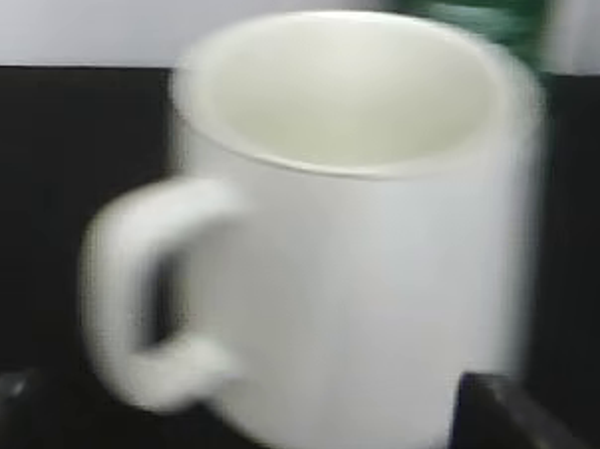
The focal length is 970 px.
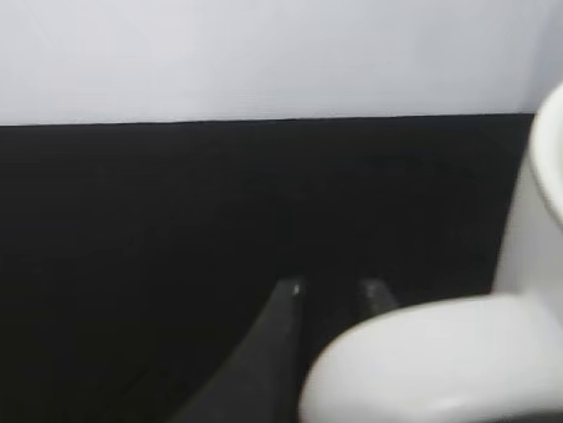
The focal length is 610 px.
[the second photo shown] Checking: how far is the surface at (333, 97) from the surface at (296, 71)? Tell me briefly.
Somewhere around 1.9 cm.
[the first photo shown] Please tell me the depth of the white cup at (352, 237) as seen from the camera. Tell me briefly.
Approximately 20.4 cm.
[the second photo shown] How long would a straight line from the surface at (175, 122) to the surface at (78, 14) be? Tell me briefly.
I get 5.8 cm.
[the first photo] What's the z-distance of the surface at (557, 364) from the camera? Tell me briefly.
That's 28.3 cm.
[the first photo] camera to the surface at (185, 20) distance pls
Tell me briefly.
42.6 cm, roughly.
